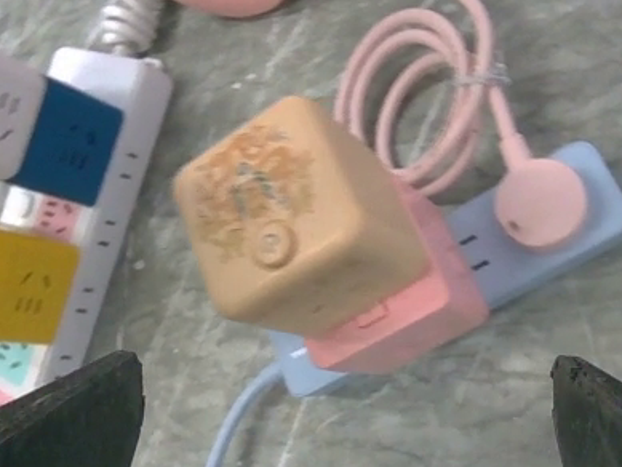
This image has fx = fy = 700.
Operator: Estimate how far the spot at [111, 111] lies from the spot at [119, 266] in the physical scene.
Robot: approx. 9.4 cm
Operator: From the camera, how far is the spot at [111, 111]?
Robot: approx. 40.6 cm
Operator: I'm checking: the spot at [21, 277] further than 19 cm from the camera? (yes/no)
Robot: yes
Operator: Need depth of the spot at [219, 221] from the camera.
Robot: approx. 21.8 cm
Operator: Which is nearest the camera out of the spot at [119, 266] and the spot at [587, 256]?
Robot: the spot at [587, 256]
